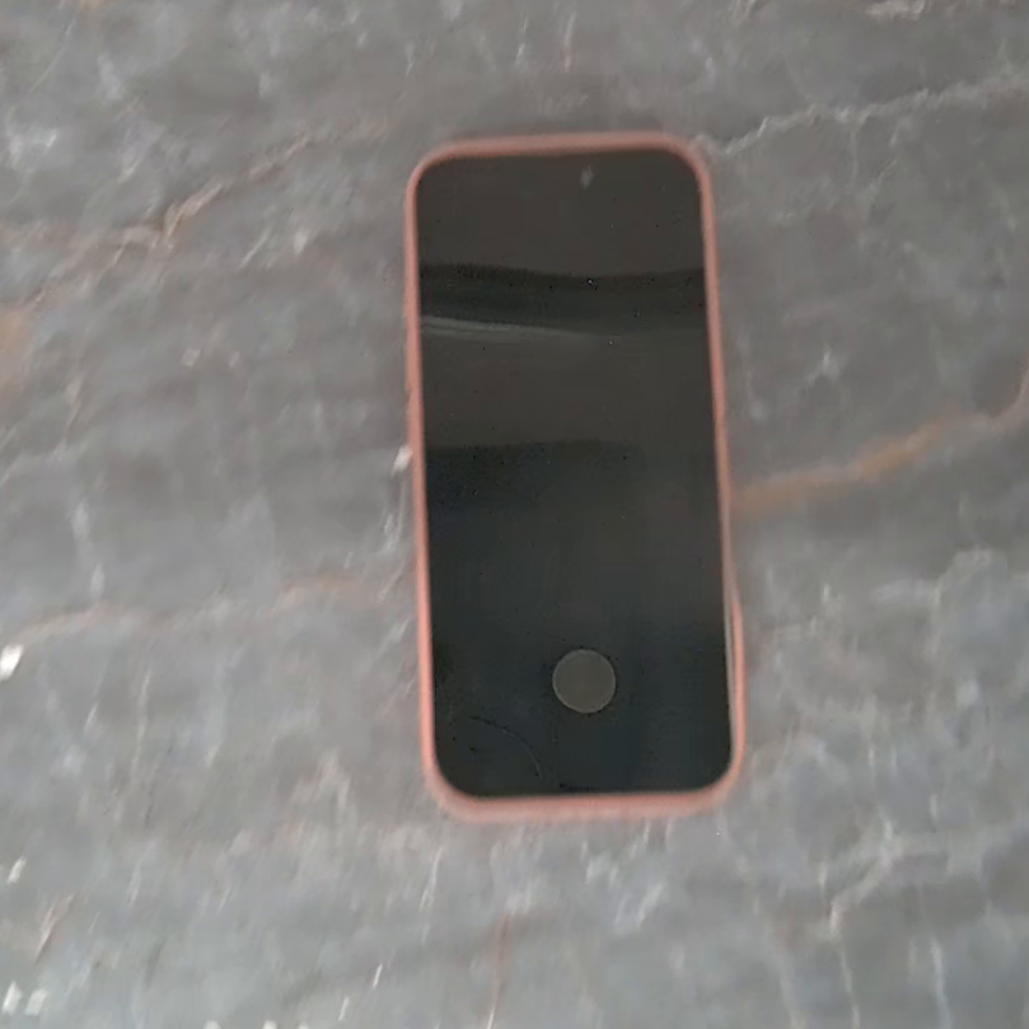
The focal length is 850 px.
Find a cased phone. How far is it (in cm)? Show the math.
Location: (579, 476)
Edges: (561, 137), (586, 814)
Size in the image = sqrt((586 - 561)**2 + (814 - 137)**2) = 677 px
True size ~ 15.9 cm
Depth = focal length * true size / size in the image = 850 * 15.9 / 677 = 20.0 cm
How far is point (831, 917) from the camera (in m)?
0.206
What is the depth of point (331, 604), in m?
0.212
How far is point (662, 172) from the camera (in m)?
0.215
